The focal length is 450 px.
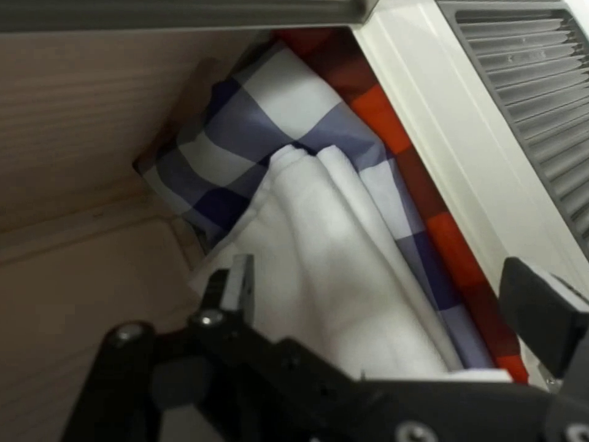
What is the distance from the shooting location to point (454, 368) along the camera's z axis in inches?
9.26

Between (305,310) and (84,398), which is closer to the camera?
(84,398)

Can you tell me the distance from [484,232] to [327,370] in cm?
14.9

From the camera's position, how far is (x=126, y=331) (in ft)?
0.34

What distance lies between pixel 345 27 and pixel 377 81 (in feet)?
0.11

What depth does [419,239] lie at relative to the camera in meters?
0.25

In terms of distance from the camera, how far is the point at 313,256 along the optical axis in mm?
267

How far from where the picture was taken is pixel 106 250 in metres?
0.41

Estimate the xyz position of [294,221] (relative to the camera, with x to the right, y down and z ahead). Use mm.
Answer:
(0, 0, 277)

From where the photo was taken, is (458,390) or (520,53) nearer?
(458,390)

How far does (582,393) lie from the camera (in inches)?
3.33

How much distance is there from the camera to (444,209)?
241mm

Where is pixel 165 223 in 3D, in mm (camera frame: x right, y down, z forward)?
(-128, 2, 445)

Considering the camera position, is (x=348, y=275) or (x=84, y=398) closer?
(x=84, y=398)

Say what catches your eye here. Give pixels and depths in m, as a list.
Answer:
- towel [322, 239]: 0.265 m
- red cloth [383, 116]: 0.255 m
- cabinet [51, 301]: 0.368 m
- blue cloth [239, 126]: 0.279 m

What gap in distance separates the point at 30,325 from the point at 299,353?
336mm

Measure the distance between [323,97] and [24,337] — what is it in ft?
0.95

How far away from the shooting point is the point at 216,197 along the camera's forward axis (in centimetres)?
32.8
